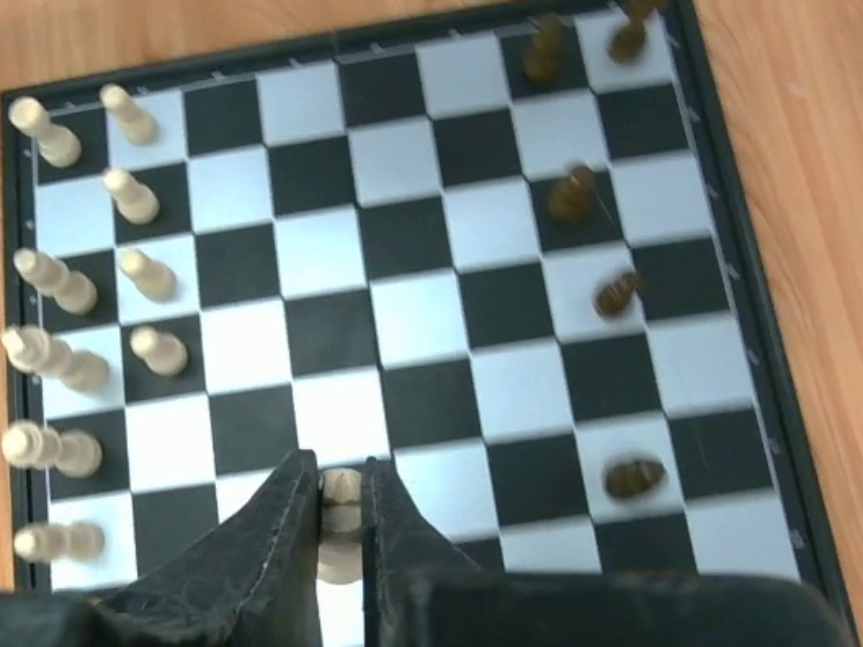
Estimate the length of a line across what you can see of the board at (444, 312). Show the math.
True size ≈ 31.6 cm
Edge pixels: (7, 322), (770, 306)
Size in the image = sqrt((770 - 7)^2 + (322 - 306)^2) = 763 px
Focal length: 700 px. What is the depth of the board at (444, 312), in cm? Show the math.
Depth = focal length * true size / size in the image = 700 * 31.6 / 763 = 29.0 cm
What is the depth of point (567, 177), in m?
0.269
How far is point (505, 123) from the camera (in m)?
0.300
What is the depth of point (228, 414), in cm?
28.6
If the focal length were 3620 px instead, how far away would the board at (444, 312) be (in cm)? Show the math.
Depth = focal length * true size / size in the image = 3620 * 31.6 / 763 = 149.9 cm
